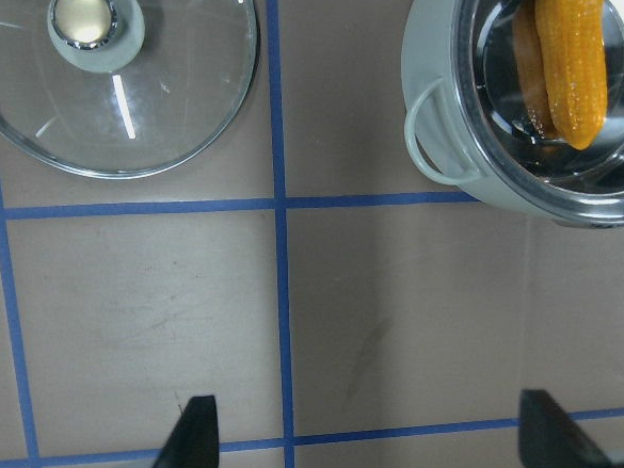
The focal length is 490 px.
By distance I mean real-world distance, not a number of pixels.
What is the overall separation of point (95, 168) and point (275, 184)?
0.506 feet

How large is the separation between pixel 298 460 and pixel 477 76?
398 millimetres

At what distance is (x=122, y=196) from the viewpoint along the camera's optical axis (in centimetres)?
43.5

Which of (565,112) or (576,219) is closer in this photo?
(576,219)

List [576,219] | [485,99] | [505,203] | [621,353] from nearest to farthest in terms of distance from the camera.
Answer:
[576,219]
[505,203]
[485,99]
[621,353]

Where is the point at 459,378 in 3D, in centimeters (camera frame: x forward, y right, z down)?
(49.4, 14.8, 14.6)

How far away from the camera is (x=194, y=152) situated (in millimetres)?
424

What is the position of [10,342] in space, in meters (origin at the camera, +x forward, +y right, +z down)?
(0.454, -0.272, 0.098)

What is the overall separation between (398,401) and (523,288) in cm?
16.7

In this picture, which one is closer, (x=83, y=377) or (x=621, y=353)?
(x=83, y=377)

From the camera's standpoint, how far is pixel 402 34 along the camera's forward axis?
1.391 feet

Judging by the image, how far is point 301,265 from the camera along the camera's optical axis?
45.9 centimetres

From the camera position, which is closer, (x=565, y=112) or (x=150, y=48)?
(x=565, y=112)

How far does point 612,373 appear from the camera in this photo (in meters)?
0.507

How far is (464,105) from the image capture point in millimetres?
308

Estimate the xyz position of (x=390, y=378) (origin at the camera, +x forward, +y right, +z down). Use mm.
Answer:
(489, 78, 144)

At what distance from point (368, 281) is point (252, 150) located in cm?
16.2

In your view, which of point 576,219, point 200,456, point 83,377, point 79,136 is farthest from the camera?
point 83,377

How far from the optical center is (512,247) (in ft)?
1.543

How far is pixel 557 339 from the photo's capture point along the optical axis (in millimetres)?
494

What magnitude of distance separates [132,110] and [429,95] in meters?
0.249

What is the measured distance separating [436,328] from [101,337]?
0.315 metres

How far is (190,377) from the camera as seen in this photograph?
473 mm
